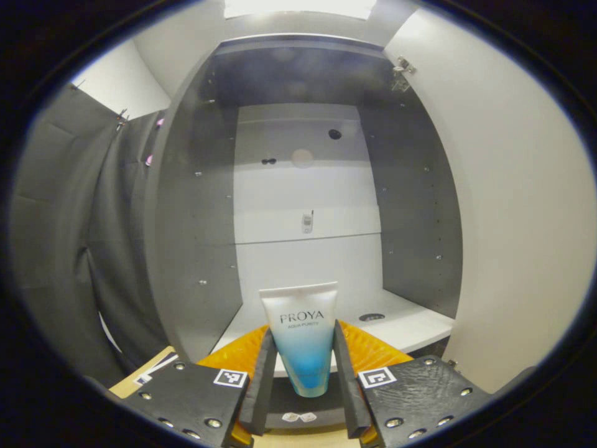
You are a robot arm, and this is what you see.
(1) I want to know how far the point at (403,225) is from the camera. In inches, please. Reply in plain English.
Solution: The point at (403,225) lies at roughly 15.1 inches from the camera.
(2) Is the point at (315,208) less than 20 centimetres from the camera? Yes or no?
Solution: No.
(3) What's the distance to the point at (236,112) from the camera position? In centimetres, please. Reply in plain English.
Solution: Seen from the camera, the point at (236,112) lies at a depth of 49.3 centimetres.
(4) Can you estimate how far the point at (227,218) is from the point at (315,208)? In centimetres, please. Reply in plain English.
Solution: The distance of the point at (315,208) from the point at (227,218) is about 21.8 centimetres.
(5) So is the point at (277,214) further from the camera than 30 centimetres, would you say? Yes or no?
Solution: Yes.
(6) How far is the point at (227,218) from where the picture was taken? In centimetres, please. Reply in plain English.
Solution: The range from the camera to the point at (227,218) is 43.2 centimetres.
